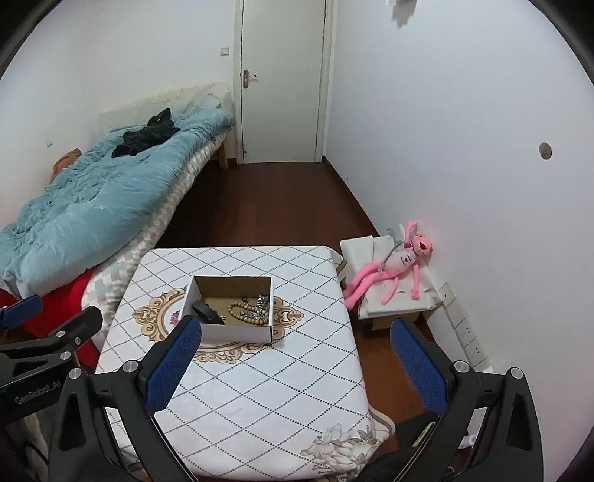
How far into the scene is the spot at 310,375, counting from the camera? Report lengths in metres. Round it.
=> ~0.39 metres
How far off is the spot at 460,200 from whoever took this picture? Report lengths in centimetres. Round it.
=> ~64 centimetres
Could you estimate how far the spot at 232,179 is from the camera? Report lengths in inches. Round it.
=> ~81 inches
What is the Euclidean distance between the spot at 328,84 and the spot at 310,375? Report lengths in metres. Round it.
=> ~2.44 metres
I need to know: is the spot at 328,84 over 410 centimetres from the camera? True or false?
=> False
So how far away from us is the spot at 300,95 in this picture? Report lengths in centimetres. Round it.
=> ~191 centimetres
